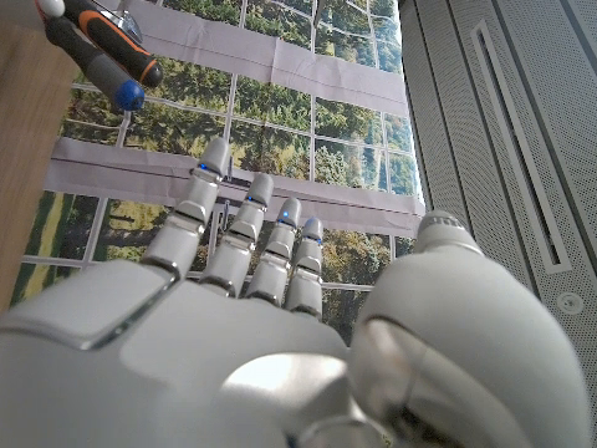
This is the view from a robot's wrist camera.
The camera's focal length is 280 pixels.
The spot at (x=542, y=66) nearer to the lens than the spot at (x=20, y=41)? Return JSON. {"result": false}
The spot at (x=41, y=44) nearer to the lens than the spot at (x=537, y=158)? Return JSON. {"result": true}
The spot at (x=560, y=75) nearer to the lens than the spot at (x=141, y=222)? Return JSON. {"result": false}
